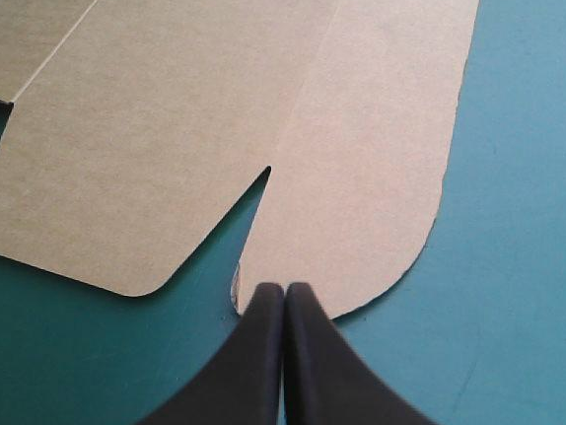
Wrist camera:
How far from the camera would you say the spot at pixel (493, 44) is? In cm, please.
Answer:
34.3 cm from the camera.
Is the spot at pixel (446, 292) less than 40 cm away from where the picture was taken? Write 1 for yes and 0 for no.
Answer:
1
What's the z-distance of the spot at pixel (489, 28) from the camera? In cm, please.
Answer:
Estimated at 35.1 cm.
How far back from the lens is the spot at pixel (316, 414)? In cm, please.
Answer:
Somewhere near 6.9 cm.
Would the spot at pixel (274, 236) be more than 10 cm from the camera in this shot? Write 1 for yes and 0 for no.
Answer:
1
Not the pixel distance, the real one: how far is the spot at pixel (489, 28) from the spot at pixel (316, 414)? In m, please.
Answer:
My estimate is 0.356 m.
